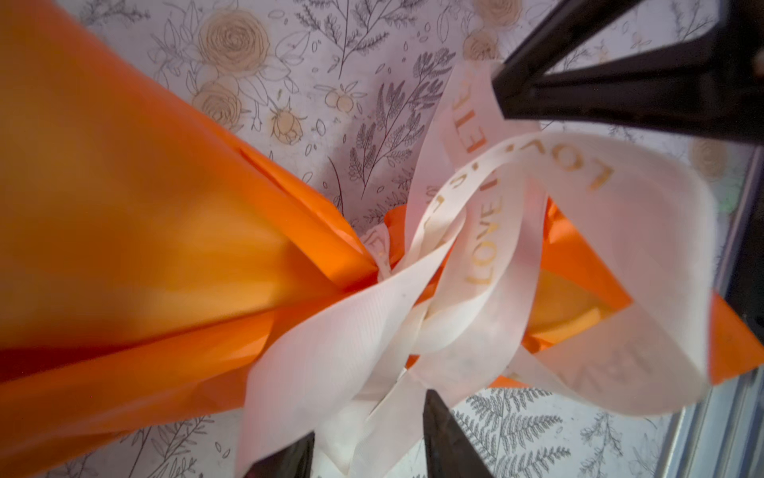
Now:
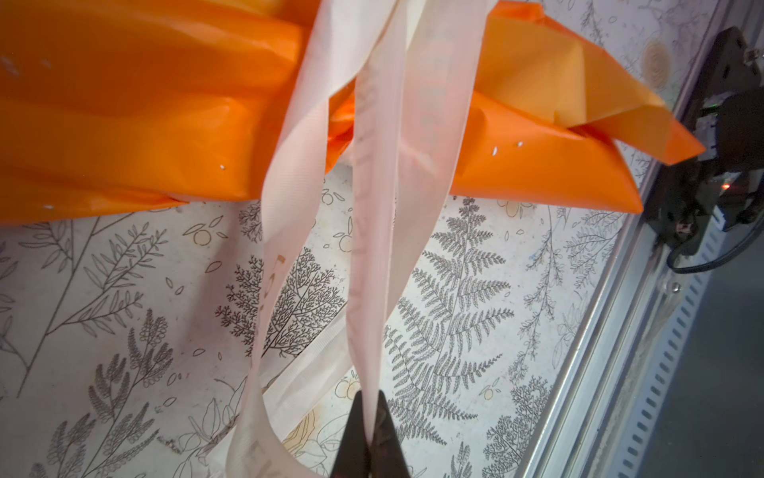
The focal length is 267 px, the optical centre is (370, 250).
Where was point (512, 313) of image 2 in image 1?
[568, 452]
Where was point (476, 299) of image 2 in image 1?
[523, 438]
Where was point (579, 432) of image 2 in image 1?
out of view
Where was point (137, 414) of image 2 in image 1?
out of view
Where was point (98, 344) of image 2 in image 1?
out of view
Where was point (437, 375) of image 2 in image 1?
out of view
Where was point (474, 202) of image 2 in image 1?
hidden
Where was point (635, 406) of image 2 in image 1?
out of view
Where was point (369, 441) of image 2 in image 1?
on the gripper
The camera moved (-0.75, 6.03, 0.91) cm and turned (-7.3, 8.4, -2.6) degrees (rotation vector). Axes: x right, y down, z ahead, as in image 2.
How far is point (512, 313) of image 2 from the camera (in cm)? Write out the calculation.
Match in image 1: (568, 452)
Lens distortion: small, but non-square pixels can throw off triangulation
Estimated depth ≈ 19.5 cm
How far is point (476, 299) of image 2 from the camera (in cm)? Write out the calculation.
Match in image 1: (523, 438)
Lens distortion: small, but non-square pixels can throw off triangulation
Estimated depth ≈ 18.4 cm
